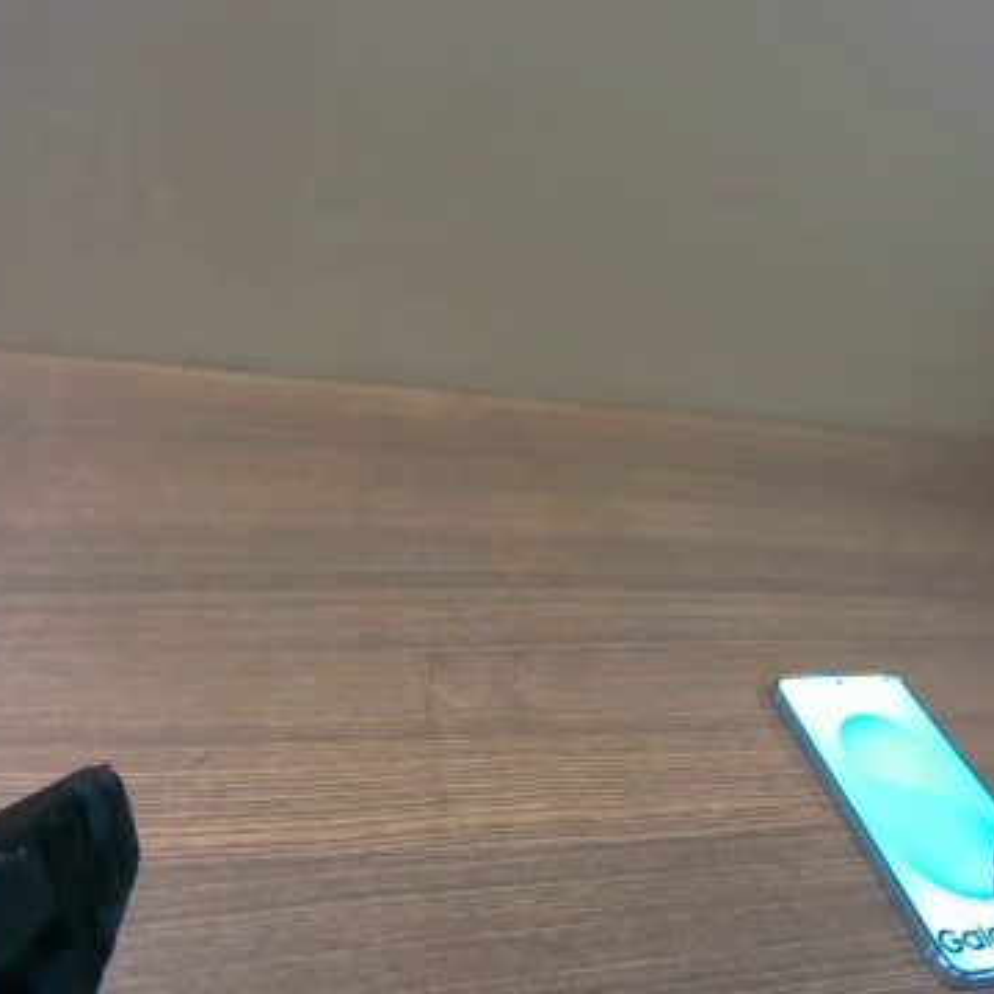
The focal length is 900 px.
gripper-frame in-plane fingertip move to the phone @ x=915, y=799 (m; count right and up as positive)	(0.134, -0.193)
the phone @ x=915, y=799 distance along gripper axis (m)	0.197
